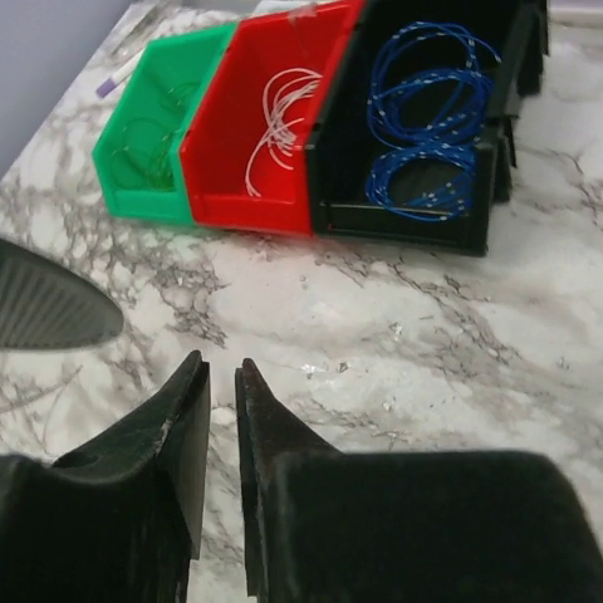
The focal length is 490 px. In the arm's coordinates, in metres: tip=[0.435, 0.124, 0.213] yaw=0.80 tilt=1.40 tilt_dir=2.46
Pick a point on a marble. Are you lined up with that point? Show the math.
Marble: pixel (397, 348)
Going straight down, the gripper lands at: (394, 473)
Gap right in the picture ≈ 0.015 m
Gap up in the picture ≈ 0.079 m
Picture right, in the arm's axes = (cos(yaw), sin(yaw)) = (cos(0.80), sin(0.80)) = (0.697, 0.717)
Picture up, in the arm's axes = (-sin(yaw), cos(yaw)) = (-0.717, 0.697)
Move = gap right * picture right + gap up * picture up = 0.015 * (0.697, 0.717) + 0.079 * (-0.717, 0.697) = (-0.046, 0.066) m
Target = tip + move = (0.435, 0.124) + (-0.046, 0.066) = (0.389, 0.190) m
Distance to move = sqrt((-0.046)^2 + 0.066^2) = 0.080 m
Lined up (within 0.02 m)? 0.080 >= 0.02, so no
